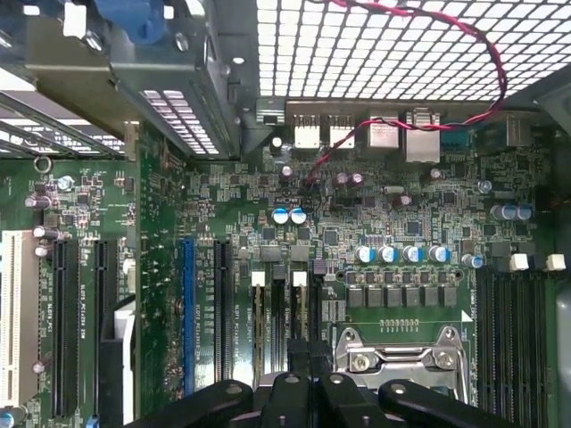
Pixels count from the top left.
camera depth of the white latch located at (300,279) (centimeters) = 17.3
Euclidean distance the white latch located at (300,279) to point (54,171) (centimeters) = 14.2
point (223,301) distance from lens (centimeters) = 18.5
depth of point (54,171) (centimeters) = 18.7
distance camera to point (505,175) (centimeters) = 20.0
